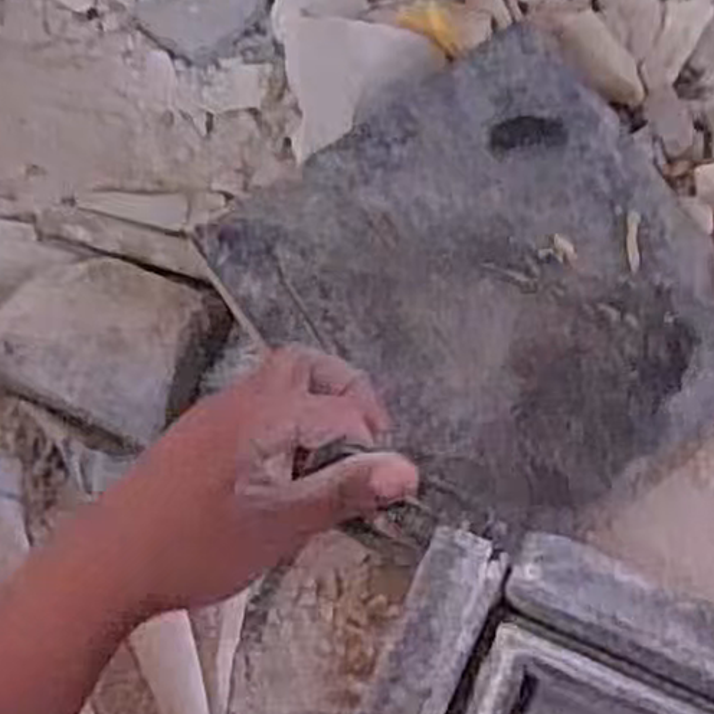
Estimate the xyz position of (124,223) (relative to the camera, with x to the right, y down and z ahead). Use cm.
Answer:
(-13.5, -7.7, 62.8)

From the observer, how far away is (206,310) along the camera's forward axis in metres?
0.587

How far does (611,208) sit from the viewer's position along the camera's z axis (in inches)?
23.64

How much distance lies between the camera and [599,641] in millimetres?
332

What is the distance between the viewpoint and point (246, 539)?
1.275 ft

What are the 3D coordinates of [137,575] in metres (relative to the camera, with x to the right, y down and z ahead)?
(-0.077, 0.077, 0.372)

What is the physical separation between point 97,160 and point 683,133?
1.170 ft

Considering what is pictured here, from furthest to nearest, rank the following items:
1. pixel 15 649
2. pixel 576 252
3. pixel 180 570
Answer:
pixel 576 252 → pixel 180 570 → pixel 15 649

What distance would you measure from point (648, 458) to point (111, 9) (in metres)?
0.436

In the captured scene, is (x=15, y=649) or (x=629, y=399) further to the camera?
(x=629, y=399)

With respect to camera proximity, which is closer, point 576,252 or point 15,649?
point 15,649

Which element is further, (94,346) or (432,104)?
(432,104)

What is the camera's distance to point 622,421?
58.0 cm

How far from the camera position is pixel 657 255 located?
601 millimetres

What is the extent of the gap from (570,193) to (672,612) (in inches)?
12.50

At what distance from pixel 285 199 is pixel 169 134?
127 mm

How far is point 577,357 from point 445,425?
85mm

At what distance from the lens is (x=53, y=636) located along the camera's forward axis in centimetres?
35.2

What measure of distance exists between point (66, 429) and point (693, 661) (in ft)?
1.178

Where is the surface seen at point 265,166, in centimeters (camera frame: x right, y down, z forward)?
(-5.5, -11.4, 65.2)

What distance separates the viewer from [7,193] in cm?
63.8

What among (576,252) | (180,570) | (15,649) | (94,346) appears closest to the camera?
(15,649)

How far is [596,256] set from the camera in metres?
0.594
